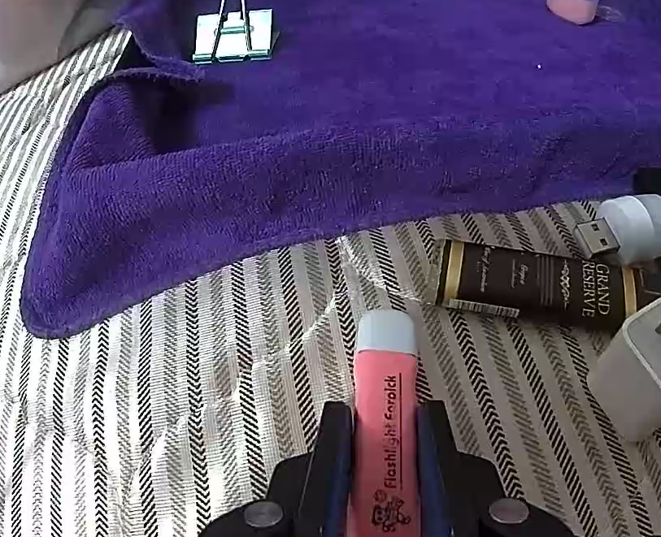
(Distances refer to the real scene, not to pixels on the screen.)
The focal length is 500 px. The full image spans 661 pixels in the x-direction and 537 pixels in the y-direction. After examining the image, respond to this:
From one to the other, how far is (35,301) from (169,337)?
0.168ft

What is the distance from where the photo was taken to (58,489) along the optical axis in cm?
11.9

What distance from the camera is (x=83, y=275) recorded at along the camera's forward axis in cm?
14.7

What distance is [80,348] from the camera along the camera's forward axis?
0.149 metres

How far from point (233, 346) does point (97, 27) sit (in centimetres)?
27.8

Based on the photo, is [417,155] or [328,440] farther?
[417,155]

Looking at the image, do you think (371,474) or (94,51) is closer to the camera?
(371,474)

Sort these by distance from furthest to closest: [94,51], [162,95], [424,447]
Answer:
[94,51]
[162,95]
[424,447]

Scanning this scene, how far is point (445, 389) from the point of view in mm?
129

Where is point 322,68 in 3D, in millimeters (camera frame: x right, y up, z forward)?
(-5, 95, 225)

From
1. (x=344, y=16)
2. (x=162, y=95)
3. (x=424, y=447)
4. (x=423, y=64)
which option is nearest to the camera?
(x=424, y=447)

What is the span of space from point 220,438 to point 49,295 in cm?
7.7

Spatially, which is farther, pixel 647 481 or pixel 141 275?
pixel 141 275

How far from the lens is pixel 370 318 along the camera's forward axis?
128 millimetres

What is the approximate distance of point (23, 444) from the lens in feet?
0.421

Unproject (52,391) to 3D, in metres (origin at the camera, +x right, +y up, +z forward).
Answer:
(-0.089, -0.038, 0.138)

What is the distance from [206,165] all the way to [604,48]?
23.4 centimetres

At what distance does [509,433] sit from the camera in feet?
0.392

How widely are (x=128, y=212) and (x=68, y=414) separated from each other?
6.4 cm

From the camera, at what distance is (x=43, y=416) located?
0.134m

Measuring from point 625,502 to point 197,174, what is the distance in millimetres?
149

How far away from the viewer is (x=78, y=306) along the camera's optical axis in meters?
0.150

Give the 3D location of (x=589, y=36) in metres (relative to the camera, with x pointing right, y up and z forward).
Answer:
(0.148, 0.139, 0.243)
